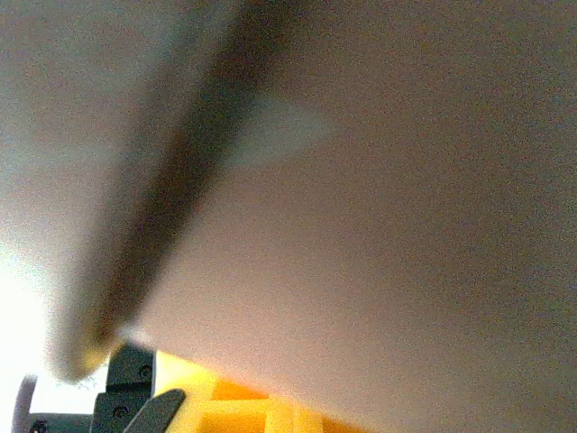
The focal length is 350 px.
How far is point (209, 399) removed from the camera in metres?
0.06

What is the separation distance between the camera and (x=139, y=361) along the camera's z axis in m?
0.17

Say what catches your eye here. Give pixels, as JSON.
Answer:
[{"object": "tin", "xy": [360, 225]}]

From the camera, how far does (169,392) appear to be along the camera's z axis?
6.3 cm

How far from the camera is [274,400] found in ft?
0.20

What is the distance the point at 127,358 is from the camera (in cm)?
16.5

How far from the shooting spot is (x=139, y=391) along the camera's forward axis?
15.8 cm

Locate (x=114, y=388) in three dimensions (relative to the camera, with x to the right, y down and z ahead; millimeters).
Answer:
(-78, 77, 156)

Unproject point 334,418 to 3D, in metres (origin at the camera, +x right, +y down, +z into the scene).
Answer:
(0.007, 0.030, 0.052)

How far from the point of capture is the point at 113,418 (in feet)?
0.49

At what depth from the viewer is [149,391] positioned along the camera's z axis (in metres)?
0.16
